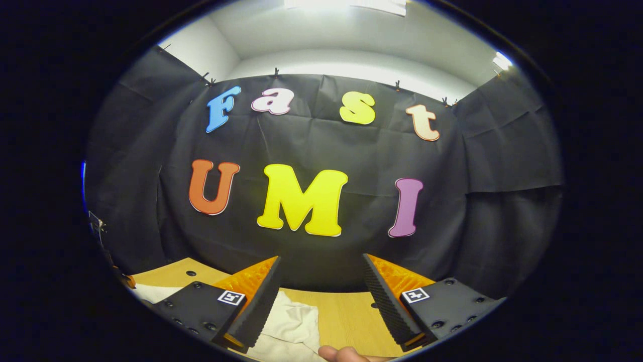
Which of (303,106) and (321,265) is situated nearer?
(321,265)

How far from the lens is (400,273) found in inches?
3.77

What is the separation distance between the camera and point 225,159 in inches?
26.50

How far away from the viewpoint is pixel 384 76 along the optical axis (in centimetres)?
89.1

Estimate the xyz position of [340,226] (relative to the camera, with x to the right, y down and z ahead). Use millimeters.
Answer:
(74, 197, 651)

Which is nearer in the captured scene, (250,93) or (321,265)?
(321,265)

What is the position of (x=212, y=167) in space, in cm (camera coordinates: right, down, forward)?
(-54.7, -9.8, 66.1)

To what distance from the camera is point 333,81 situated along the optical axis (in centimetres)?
85.5

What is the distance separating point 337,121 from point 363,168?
0.321 meters

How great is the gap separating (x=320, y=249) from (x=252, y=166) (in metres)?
0.502

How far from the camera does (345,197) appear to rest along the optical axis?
67.7 cm

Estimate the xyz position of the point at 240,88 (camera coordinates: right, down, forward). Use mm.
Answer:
(-551, -731, 788)

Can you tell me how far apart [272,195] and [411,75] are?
4.981 feet

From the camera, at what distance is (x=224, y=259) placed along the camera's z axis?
58.0 centimetres

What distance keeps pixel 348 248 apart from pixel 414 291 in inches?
24.38

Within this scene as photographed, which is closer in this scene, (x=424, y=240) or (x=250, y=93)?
(x=424, y=240)

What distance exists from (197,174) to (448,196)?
133.1cm

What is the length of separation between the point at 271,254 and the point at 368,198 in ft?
1.673

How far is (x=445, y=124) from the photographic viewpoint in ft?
2.461

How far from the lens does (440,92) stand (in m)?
0.864

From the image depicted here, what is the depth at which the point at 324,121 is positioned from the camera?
2.564 ft
